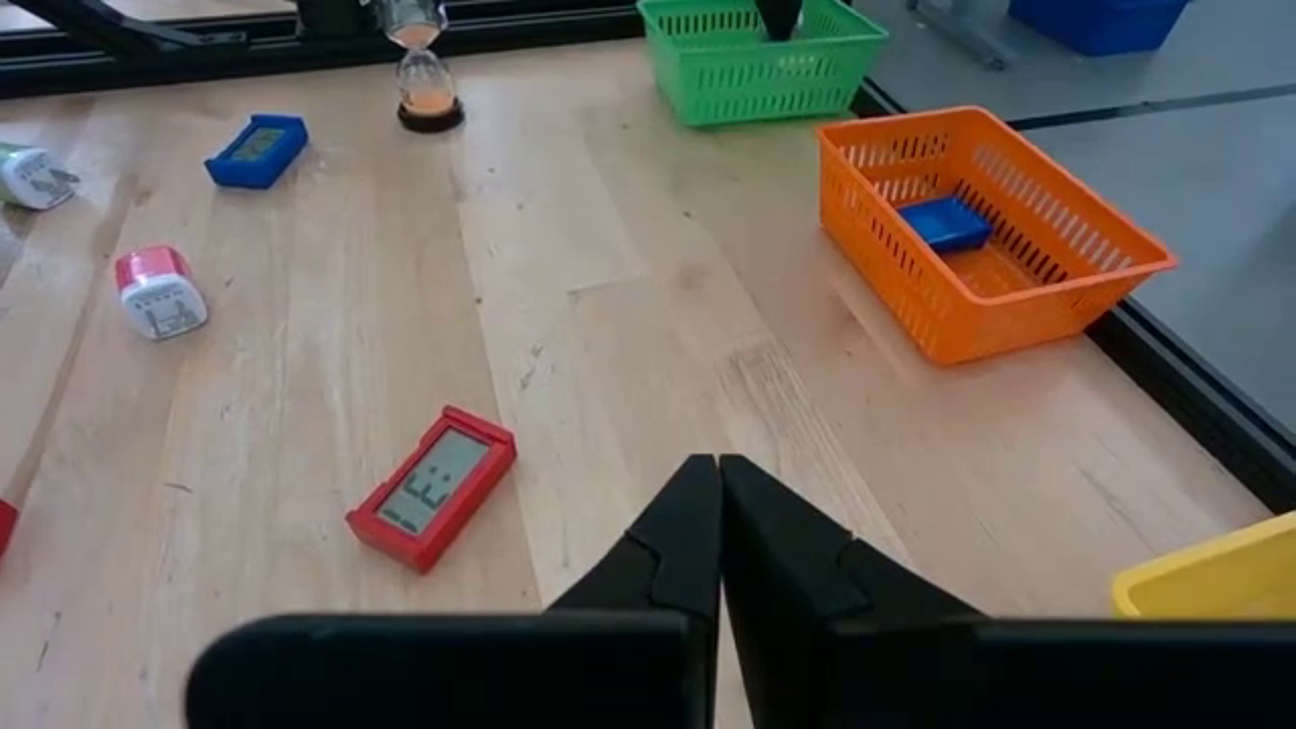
If the picture were mirrored top-to-bottom, would the hourglass then sit nearer the top edge than the red timer?

no

Were the two exactly the same model, which would appear tinier in this gripper's view, the hourglass or the red timer?

the hourglass

To crop the red timer out of the photo while keeping the hourglass, which edge should you trim from: top or bottom?

bottom

Suppose a robot must pull the orange tray at (991,223), not push it, so it ends up further off-centre in the image. Which side of the orange tray at (991,223) should the gripper hold, right or left?

right

In a camera frame with z pointing forward, is the z-offset from the red timer to the hourglass negative or positive?

positive

